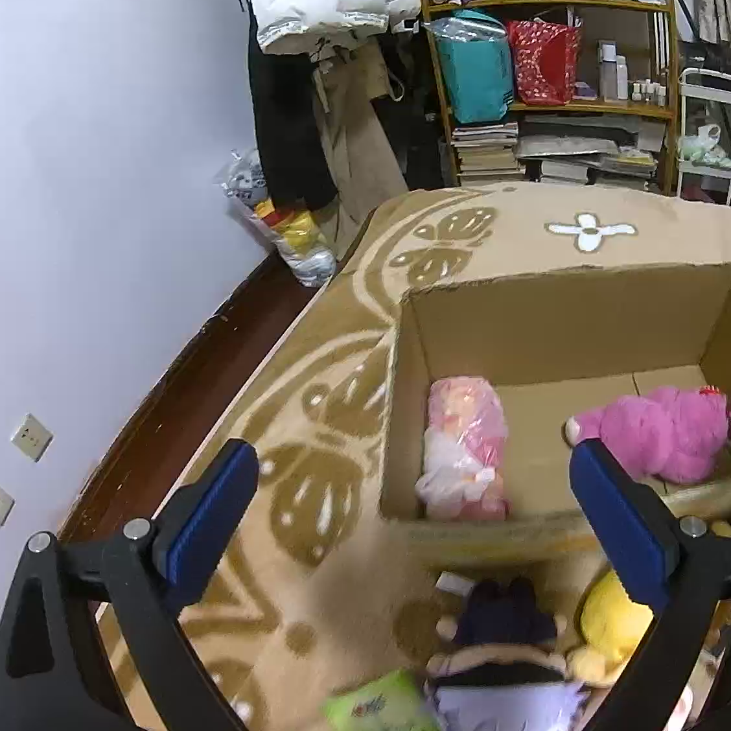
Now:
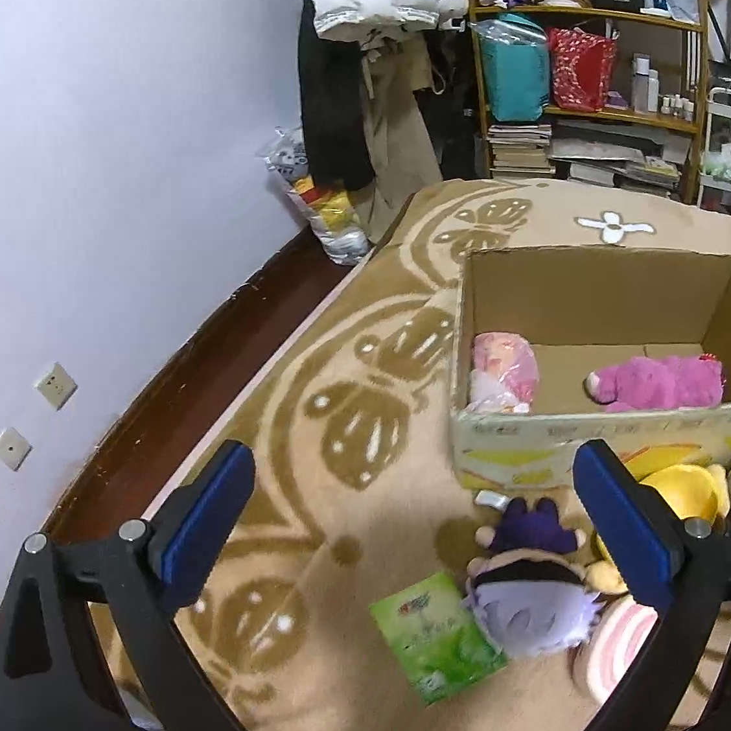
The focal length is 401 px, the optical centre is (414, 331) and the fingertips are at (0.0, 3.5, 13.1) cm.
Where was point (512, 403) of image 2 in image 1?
[473, 470]
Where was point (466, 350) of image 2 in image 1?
[419, 405]
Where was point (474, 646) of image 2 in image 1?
out of view
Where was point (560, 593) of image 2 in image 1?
[533, 697]
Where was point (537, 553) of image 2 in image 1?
[507, 650]
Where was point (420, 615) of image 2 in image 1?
[377, 718]
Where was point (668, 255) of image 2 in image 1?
[656, 271]
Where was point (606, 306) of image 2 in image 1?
[584, 337]
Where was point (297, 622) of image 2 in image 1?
[255, 711]
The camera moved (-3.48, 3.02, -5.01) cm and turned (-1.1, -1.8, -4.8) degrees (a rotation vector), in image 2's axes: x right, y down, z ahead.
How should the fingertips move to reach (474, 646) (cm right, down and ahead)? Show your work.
Match in image 1: out of view, so can't triangulate
Depth ≈ 16.7 cm
Right of the camera ≈ 3.3 cm
Down from the camera ≈ 17.3 cm
From the fingertips = (right, down, depth) - fingertips = (3.3, 17.3, 16.7) - (0.0, 3.5, 13.1) = (3.3, 13.8, 3.6) cm
Is that point where the fingertips would close? no
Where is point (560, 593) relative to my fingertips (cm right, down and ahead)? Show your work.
Match in image 1: (533, 697)
Lens distortion: too large to triangulate
Depth ≈ 17.3 cm
Right of the camera ≈ 7.9 cm
Down from the camera ≈ 14.3 cm
From the fingertips = (right, down, depth) - fingertips = (7.9, 14.3, 17.3) - (0.0, 3.5, 13.1) = (7.9, 10.8, 4.2) cm
Is that point where the fingertips would close? no
